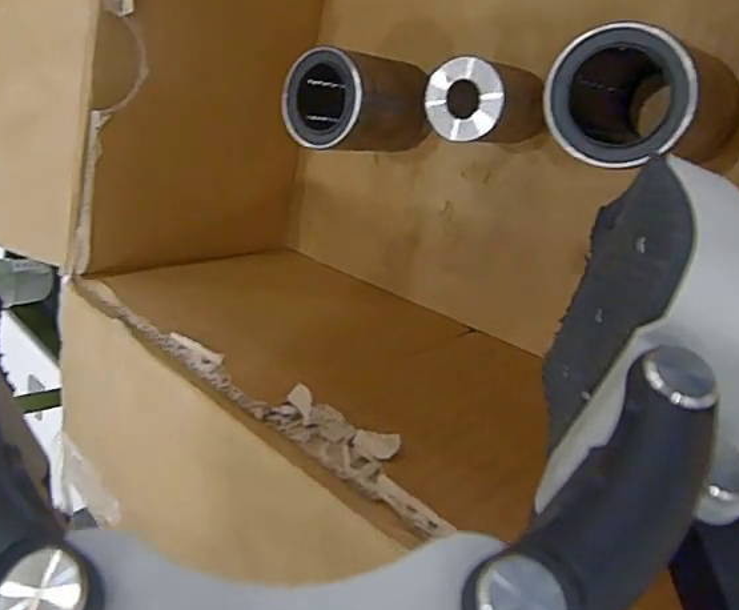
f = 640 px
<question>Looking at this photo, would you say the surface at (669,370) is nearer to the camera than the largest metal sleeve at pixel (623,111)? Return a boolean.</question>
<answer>True</answer>
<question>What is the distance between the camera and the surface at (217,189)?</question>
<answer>359mm</answer>
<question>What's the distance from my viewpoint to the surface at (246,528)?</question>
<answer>247mm</answer>
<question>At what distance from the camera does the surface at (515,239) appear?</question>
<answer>327mm</answer>
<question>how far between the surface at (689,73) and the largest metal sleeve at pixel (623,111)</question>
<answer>57mm</answer>
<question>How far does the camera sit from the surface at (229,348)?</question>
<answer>271mm</answer>
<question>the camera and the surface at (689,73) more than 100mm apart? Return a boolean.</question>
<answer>True</answer>
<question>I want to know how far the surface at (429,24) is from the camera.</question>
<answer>332mm</answer>
